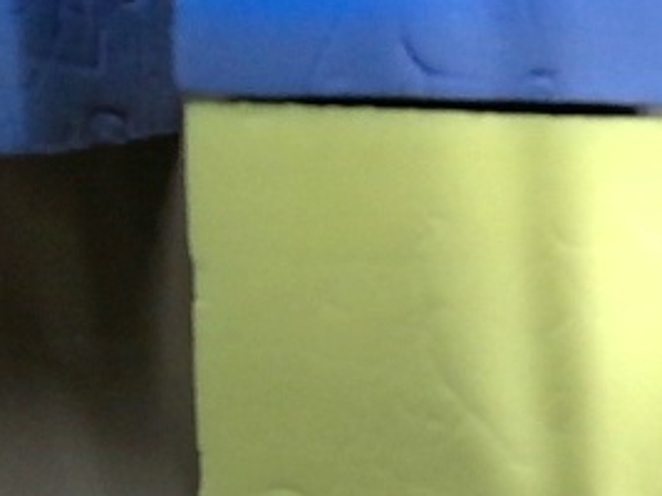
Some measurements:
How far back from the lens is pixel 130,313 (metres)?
0.176
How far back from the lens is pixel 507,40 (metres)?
0.102
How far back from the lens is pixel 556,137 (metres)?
0.103
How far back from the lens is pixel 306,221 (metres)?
0.108
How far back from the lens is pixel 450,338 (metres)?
0.107
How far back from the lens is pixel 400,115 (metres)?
0.105
